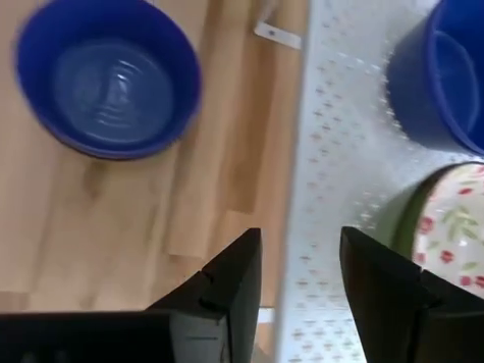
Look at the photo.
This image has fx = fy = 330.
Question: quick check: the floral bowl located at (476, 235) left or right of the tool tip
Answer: right

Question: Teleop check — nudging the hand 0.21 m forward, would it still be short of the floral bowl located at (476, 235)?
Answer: no

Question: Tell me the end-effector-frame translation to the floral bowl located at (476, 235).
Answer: right by 0.126 m; down by 0.054 m; forward by 0.099 m

